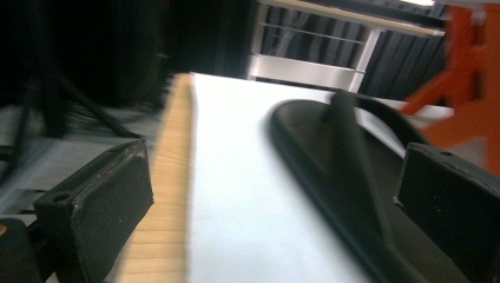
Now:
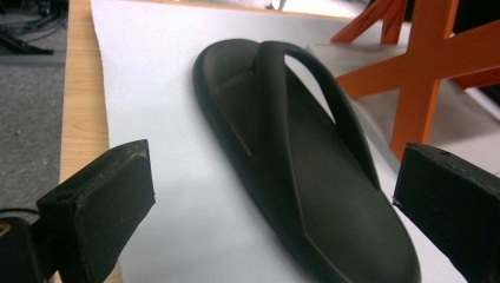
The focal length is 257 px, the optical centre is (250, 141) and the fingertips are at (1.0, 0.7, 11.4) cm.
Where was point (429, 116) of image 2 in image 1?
out of view
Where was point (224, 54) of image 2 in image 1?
[297, 107]
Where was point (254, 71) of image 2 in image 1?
[325, 122]
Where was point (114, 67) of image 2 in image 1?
[205, 112]
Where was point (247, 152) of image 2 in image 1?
[319, 169]
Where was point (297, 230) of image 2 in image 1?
[375, 238]
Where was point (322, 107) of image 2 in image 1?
[394, 151]
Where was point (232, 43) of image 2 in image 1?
[304, 102]
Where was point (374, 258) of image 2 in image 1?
out of view
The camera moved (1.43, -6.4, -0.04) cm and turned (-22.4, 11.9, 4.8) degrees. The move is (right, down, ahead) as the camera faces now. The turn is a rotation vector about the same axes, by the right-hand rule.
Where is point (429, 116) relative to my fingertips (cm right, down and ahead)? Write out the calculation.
In image 1: out of view, so can't triangulate
Depth: about 22.6 cm
Right of the camera: about 16.0 cm
Down from the camera: about -2.3 cm
From the fingertips = (right, down, depth) - fingertips = (16.0, -2.3, 22.6) - (1.0, 0.7, 11.4) = (15.0, -3.0, 11.2) cm
Is that point where the fingertips would close? no
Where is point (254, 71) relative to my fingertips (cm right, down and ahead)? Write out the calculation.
In image 1: (325, 122)
Lens distortion: small
Without the rotation = (325, 122) rotated by (22.4, -11.9, -4.8) degrees = (268, 10)
Parallax in y = 10 - 71 = -61 px
Pixels from centre = 10 - 141 = -131 px
Depth = (focal length * move down - pixels from centre * move ahead) / parallax = (257 * (-6.4) - (-131) * (-0.04)) / (-61) = (-1644.8 - 5.24) / (-61) = -1650.04 / (-61) = 27.0 cm
Right of the camera = (x - centre x) * depth / focal length = (254 - 250) * 27.0 / 257 = 0.4 cm
Down from the camera = (y - centre y) * depth / focal length = (71 - 141) * 27.0 / 257 = -7.4 cm
From the fingertips = (right, down, depth) - fingertips = (0.4, -7.4, 27.0) - (1.0, 0.7, 11.4) = (-0.6, -8.1, 15.6) cm
Is that point where the fingertips would close? no
